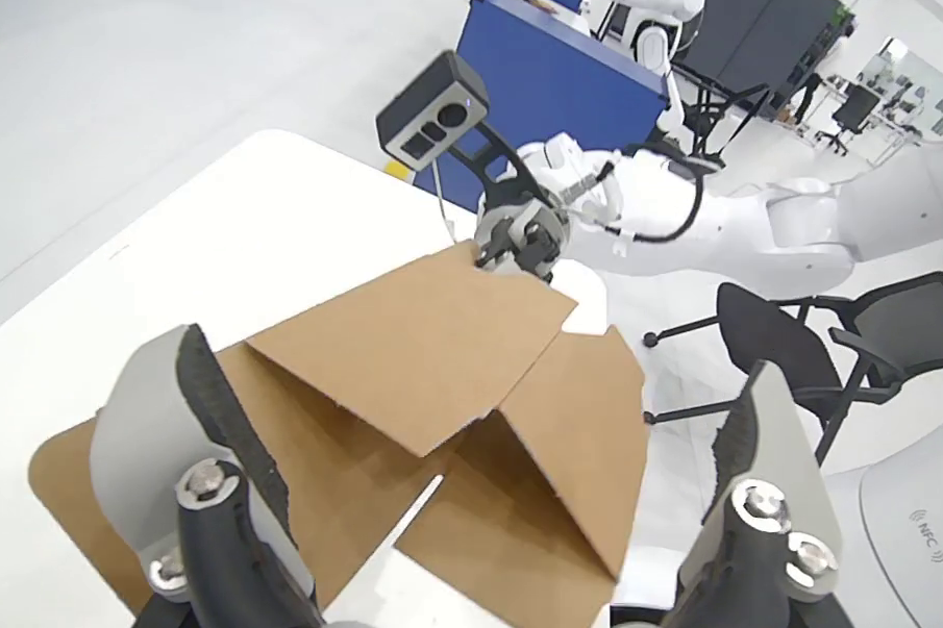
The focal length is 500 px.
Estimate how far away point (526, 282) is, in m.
0.273
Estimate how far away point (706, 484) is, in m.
1.615
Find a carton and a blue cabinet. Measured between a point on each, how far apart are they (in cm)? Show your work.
Carton: pixel (424, 386), depth ≈ 16.8 cm
Blue cabinet: pixel (549, 64), depth ≈ 140.4 cm
Difference across the image ≈ 84.2 cm
Depth difference = 140.4 - 16.8 = 123.6 cm
Straight-line distance = √(difference across the image² + depth difference²) = √(84.2² + 123.6²) = 149.6 cm
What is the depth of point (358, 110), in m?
2.385
